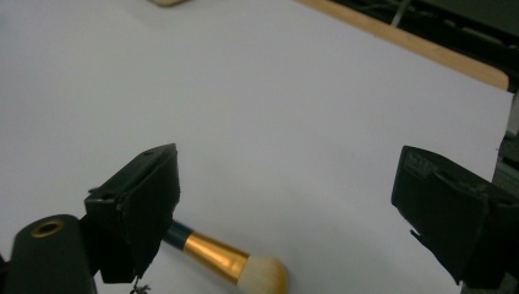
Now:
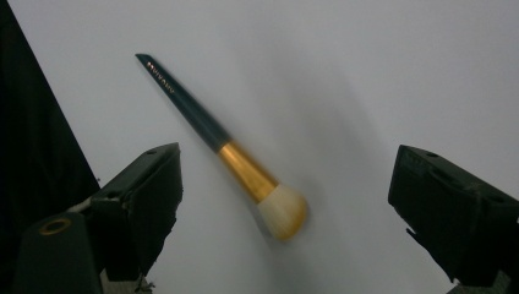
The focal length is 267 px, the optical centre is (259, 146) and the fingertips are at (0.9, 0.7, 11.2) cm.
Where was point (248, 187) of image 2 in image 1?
[220, 269]
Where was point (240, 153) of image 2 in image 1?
[204, 240]
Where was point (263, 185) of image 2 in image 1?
[235, 261]
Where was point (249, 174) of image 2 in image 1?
[217, 256]
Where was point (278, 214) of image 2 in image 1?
[258, 282]
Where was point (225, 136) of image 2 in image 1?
[186, 229]
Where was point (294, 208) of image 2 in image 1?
[271, 271]
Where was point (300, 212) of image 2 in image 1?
[279, 273]
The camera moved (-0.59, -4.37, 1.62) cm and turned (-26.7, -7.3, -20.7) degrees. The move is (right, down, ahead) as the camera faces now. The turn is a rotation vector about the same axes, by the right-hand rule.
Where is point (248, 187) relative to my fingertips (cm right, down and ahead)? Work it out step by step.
Same point in image 1: (220, 269)
Lens distortion: small
Without the rotation = (220, 269) rotated by (26.7, 7.3, 20.7) degrees = (240, 125)
Shift in y = 125 − 187 = -62 px
Pixels from centre = 125 − 146 = -21 px
Depth = (focal length × move down − pixels from centre × move ahead) ÷ shift = (267 × (-4.37) − (-21) × 1.62) ÷ (-62) = (-1166.79 − (-34.02)) ÷ (-62) = -1132.77 ÷ (-62) = 18.3 cm
Right of the camera = (x − centre x) × depth ÷ focal length = (248 − 259) × 18.3 ÷ 267 = -0.8 cm
Down from the camera = (y − centre y) × depth ÷ focal length = (187 − 146) × 18.3 ÷ 267 = 2.8 cm
Offset = (right, down, depth) − fingertips = (-0.8, 2.8, 18.3) − (0.9, 0.7, 11.2) = (-1.7, 2.1, 7.1) cm
Between the fingers? no
